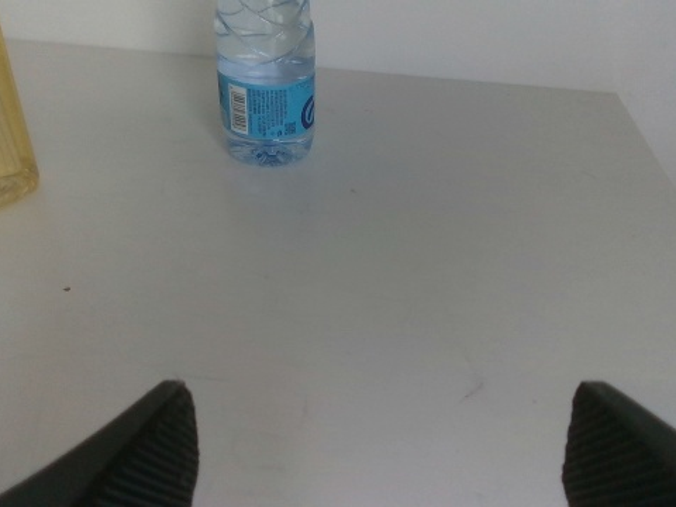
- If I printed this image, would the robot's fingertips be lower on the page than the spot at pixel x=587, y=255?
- Yep.
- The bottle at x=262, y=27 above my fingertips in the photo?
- Yep.
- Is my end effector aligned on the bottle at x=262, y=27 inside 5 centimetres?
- nope
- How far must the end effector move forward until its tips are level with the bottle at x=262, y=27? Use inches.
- Measured along the approach axis, the fingertips are short of the bottle at x=262, y=27 by 12.8 inches.
